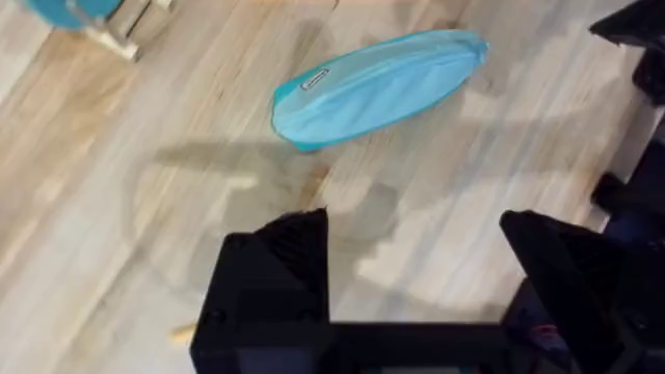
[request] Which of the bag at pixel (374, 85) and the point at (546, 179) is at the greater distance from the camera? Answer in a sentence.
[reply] That would be the point at (546, 179).
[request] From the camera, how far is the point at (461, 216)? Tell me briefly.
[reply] Roughly 46.8 cm from the viewpoint.
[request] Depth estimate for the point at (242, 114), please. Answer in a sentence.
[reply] Its depth is about 41.8 cm.
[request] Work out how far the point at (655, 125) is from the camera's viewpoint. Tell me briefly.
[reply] Estimated at 51.7 cm.
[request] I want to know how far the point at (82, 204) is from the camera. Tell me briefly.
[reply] Maybe 39.1 cm.
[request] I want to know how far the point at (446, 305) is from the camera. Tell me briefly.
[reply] 46.6 cm from the camera.
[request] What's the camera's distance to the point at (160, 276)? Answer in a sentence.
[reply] I'd say 40.6 cm.
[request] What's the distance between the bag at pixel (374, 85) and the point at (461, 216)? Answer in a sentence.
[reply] They're about 21.2 cm apart.
